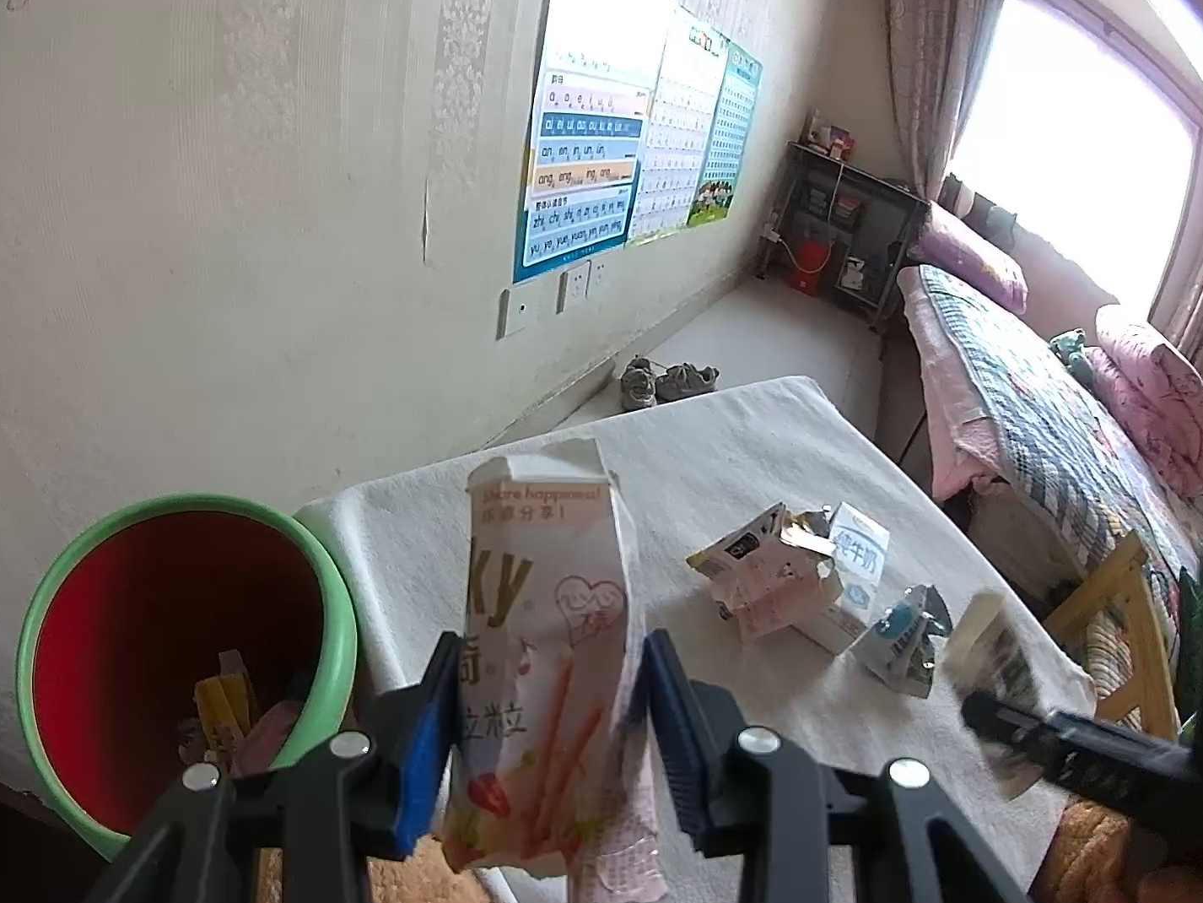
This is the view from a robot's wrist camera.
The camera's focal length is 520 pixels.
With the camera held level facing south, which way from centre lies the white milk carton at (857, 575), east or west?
West.
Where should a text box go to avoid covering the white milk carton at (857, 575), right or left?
Left.
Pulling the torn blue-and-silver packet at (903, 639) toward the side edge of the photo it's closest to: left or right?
Right.
